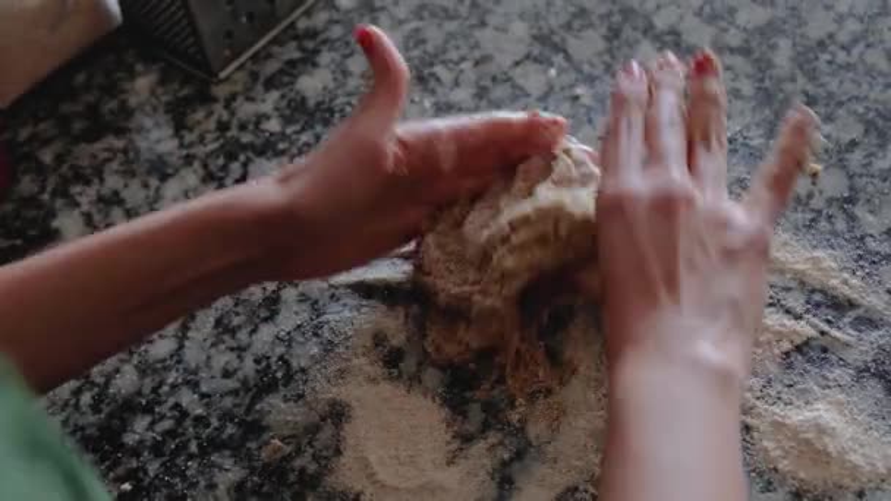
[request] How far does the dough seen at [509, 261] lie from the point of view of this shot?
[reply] About 91.7 centimetres
